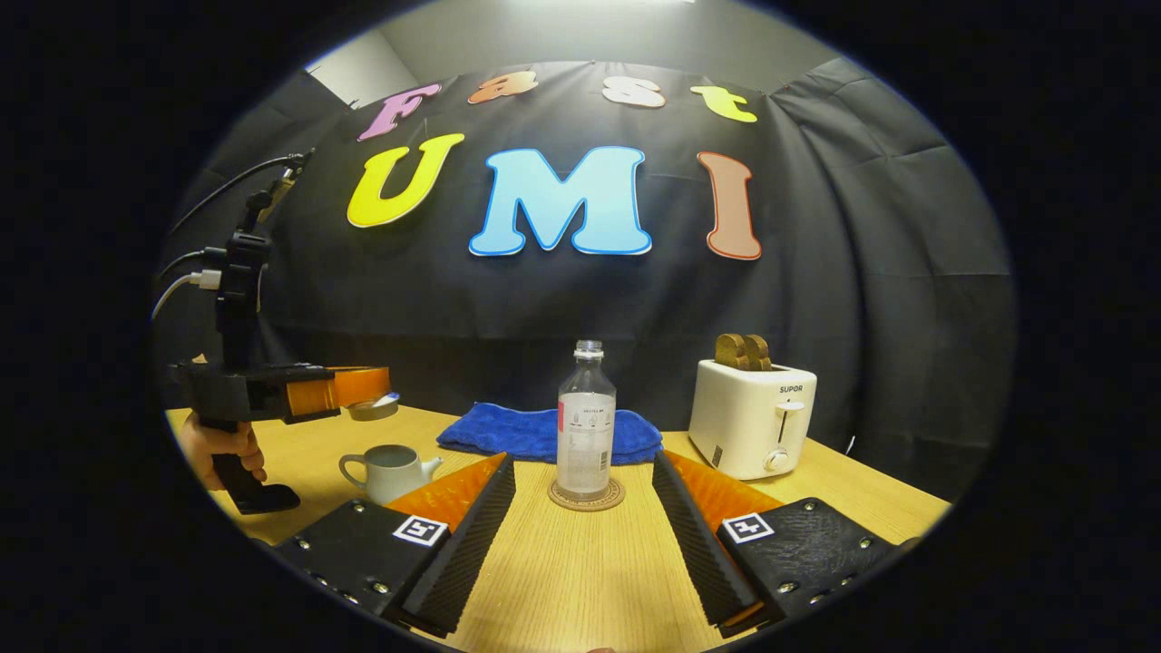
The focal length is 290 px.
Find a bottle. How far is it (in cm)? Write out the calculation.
Pixel: (586, 397)
Edges: (557, 419), (613, 420)
Size in the image = √((613 - 557)² + (420 - 419)²) = 56 px
Actual size ≈ 5.4 cm
Distance from the camera = focal length × actual size / size in the image = 290 × 5.4 / 56 = 28.0 cm
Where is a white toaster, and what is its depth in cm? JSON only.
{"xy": [751, 404], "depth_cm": 28.0}
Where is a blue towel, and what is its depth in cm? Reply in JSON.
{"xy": [497, 429], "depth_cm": 42.8}
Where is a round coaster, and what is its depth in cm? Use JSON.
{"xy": [614, 495], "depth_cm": 28.8}
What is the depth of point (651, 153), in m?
0.52
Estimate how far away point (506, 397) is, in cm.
53.3
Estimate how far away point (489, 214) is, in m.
0.51
